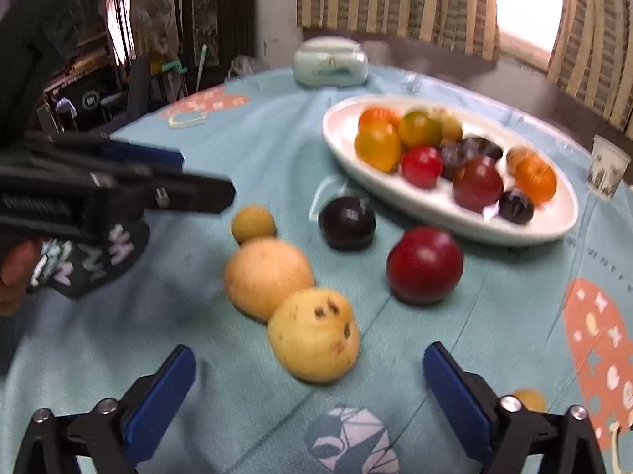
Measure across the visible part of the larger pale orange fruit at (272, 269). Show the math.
Real size: about 4.2 cm
Endpoints: (231, 301), (299, 249)
Apparent size = sqrt((299 - 231)^2 + (301 - 249)^2) = 86 px
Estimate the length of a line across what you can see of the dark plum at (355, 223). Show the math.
Real size: about 3.5 cm
Endpoints: (318, 223), (376, 223)
Apparent size = 376 - 318 = 58 px
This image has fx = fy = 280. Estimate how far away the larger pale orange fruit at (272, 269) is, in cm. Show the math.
Distance from the camera = focal length * real size / apparent size = 280 * 4.2 / 86 = 13.7 cm
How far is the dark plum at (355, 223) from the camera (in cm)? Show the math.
Distance from the camera = focal length * real size / apparent size = 280 * 3.5 / 58 = 16.9 cm
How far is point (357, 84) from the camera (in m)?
0.409
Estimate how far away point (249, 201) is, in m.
0.201
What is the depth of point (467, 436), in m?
0.064
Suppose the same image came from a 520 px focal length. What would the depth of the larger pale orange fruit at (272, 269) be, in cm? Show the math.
Distance from the camera = focal length * real size / apparent size = 520 * 4.2 / 86 = 25.4 cm
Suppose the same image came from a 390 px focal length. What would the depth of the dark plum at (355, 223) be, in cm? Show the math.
Distance from the camera = focal length * real size / apparent size = 390 * 3.5 / 58 = 23.5 cm
